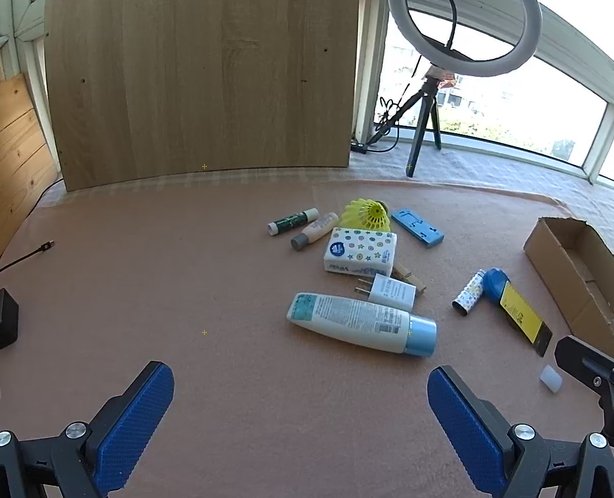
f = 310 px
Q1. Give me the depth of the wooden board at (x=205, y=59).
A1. 39.7 centimeters from the camera.

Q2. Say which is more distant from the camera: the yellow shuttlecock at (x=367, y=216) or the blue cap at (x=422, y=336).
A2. The yellow shuttlecock lies farther out.

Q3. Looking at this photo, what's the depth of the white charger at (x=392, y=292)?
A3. The depth is 30.4 centimeters.

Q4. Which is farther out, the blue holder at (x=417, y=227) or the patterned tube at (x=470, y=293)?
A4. The blue holder is farther.

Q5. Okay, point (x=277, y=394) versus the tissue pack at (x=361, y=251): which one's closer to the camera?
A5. Going with point (x=277, y=394).

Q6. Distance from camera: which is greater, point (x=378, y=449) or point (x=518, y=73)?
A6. Point (x=518, y=73) lies farther out.

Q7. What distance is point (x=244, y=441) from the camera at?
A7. About 21.0 centimeters.

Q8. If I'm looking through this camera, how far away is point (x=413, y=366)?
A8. Somewhere near 26.8 centimeters.

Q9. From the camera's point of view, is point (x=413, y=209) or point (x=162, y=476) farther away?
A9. Point (x=413, y=209) is more distant.

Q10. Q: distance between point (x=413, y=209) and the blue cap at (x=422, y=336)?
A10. The distance is about 24.3 centimeters.

